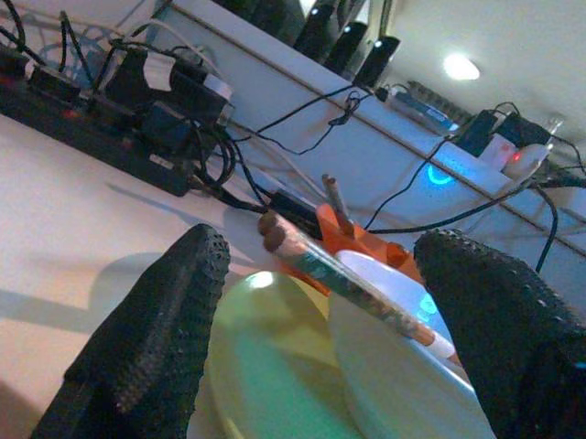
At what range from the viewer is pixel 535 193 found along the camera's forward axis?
55.3 centimetres

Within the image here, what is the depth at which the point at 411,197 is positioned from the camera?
23.62 inches

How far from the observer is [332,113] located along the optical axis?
60.5cm

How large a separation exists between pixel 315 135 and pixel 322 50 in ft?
0.57

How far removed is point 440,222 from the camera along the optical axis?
0.59 m

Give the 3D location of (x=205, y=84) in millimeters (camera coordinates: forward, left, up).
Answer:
(540, 130, 208)

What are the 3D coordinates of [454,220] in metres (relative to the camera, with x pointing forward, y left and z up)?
(0.583, -0.255, 0.007)

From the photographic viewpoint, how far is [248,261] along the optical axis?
1.061ft

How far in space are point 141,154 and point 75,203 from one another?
0.13m

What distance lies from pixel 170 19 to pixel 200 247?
66.7 cm

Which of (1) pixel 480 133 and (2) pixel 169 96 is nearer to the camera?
(2) pixel 169 96

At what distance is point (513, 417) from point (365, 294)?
2.47 inches

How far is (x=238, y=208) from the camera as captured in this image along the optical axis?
1.490 feet

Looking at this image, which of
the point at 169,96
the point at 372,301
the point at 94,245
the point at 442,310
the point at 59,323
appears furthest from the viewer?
the point at 169,96

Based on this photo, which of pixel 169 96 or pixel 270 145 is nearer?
pixel 169 96

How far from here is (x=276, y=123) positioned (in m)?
0.62

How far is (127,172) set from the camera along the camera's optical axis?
0.35 metres

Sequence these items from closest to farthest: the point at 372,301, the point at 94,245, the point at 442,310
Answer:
the point at 442,310
the point at 372,301
the point at 94,245

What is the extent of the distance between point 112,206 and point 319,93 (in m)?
0.42

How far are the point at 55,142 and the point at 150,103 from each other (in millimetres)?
95

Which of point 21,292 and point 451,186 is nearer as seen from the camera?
point 21,292

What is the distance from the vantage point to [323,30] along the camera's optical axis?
2.159 ft

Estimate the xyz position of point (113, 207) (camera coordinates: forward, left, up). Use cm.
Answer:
(27.1, 13.2, 1.4)
